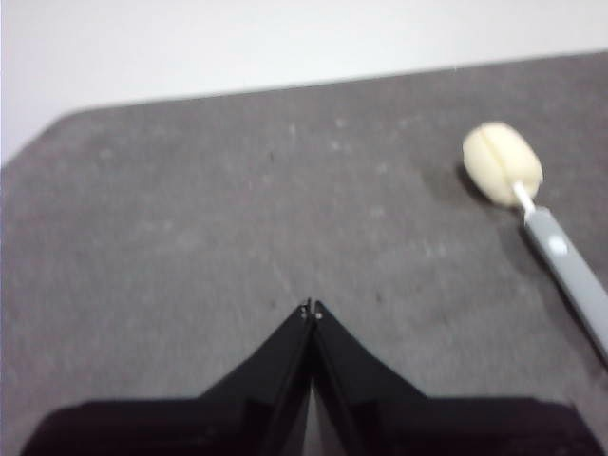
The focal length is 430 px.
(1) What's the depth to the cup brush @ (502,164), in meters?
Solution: 0.354 m
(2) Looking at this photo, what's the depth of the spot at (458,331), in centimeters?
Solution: 26.4 cm
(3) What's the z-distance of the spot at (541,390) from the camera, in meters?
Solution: 0.226 m
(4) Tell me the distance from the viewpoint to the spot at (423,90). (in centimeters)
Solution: 62.9 cm
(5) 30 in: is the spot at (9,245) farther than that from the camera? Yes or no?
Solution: no
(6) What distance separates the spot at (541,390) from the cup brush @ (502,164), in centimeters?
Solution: 19.0 cm
